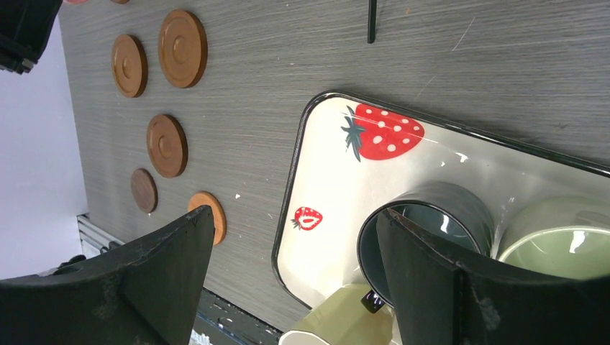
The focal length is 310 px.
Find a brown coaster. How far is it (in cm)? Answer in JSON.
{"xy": [130, 65], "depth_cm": 55.2}
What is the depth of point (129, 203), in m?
0.675
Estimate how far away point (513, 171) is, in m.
0.247
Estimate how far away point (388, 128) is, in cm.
30.1
